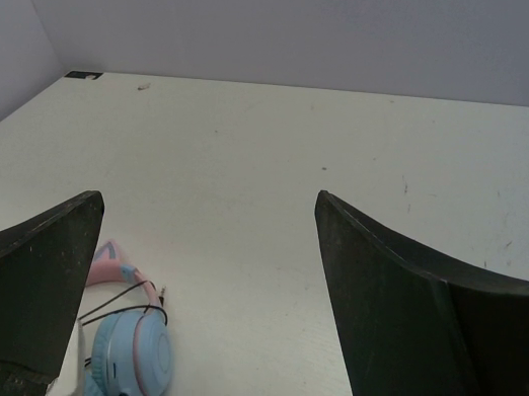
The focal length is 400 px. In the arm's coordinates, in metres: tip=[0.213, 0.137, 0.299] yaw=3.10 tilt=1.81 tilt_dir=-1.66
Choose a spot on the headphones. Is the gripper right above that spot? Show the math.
Headphones: pixel (128, 357)
Where the gripper would land: below the picture
Error right in the picture ≈ -0.114 m
Error up in the picture ≈ 0.055 m
Picture right, in the arm's axes = (cos(yaw), sin(yaw)) = (cos(3.10), sin(3.10)) = (-0.999, 0.042)
Picture up, in the arm's axes = (-sin(yaw), cos(yaw)) = (-0.042, -0.999)
Move = error right * picture right + error up * picture up = -0.114 * (-0.999, 0.042) + 0.055 * (-0.042, -0.999) = (0.112, -0.060) m
Goal = tip + move = (0.213, 0.137) + (0.112, -0.060) = (0.325, 0.077) m
Length of the move = sqrt(0.112^2 + (-0.060)^2) = 0.127 m
Lined up (within 0.02 m)? 0.127 >= 0.02, so no
